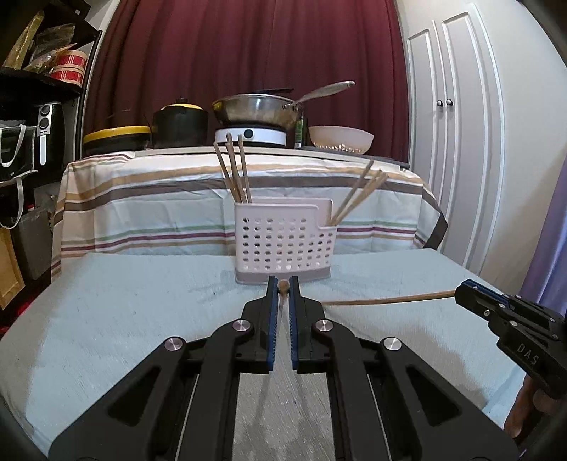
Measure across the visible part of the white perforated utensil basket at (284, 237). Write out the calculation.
Real span ~ 17.8 cm
Edges: (235, 240), (334, 239)
Apparent span = sqrt((334 - 235)**2 + (240 - 239)**2) = 99 px
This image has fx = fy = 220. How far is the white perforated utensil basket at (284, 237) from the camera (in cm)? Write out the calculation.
Depth = focal length * real span / apparent span = 220 * 17.8 / 99 = 39.6 cm
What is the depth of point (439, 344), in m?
0.22
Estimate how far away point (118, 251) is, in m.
0.50
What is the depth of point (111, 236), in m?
0.48
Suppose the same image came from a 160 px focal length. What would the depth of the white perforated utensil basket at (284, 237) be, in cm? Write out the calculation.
Depth = focal length * real span / apparent span = 160 * 17.8 / 99 = 28.8 cm
